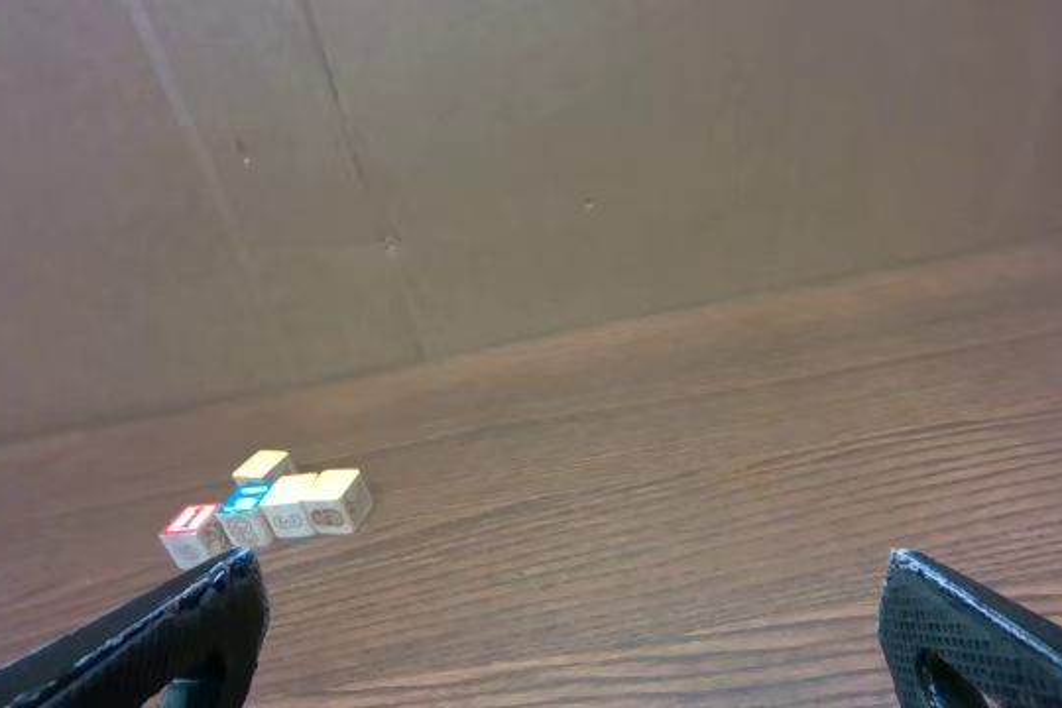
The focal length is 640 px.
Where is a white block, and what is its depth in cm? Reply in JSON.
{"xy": [284, 500], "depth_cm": 41.6}
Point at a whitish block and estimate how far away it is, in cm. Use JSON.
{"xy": [191, 537], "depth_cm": 40.8}
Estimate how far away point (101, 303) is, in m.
0.63
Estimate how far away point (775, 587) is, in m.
0.31
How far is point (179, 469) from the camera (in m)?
0.56
